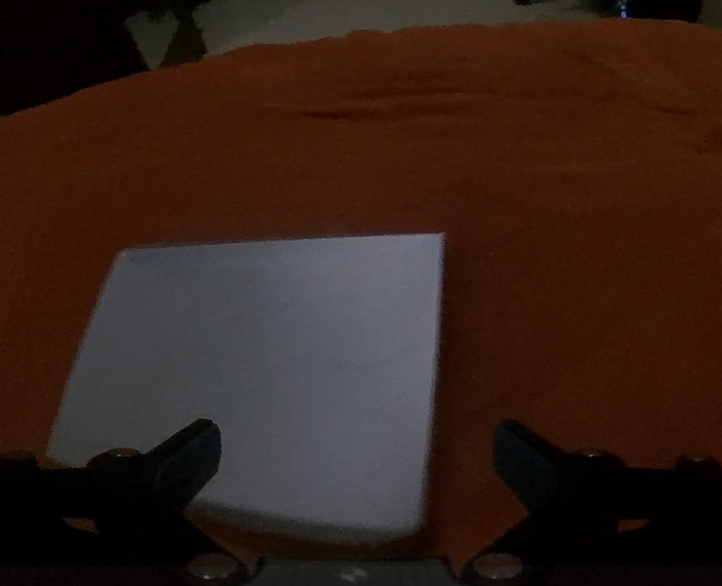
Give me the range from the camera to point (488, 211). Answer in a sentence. Measured from the camera, point (488, 211) is 16.3 inches away.
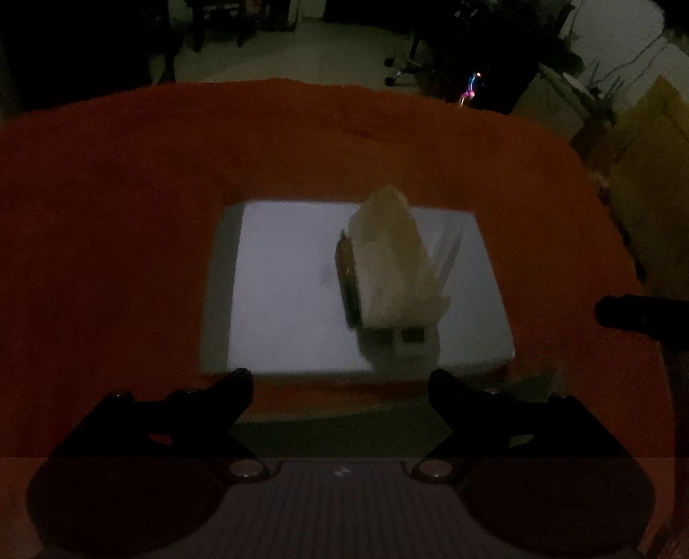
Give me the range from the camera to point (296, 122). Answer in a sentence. Measured from the camera, point (296, 122) is 21.1 inches away.
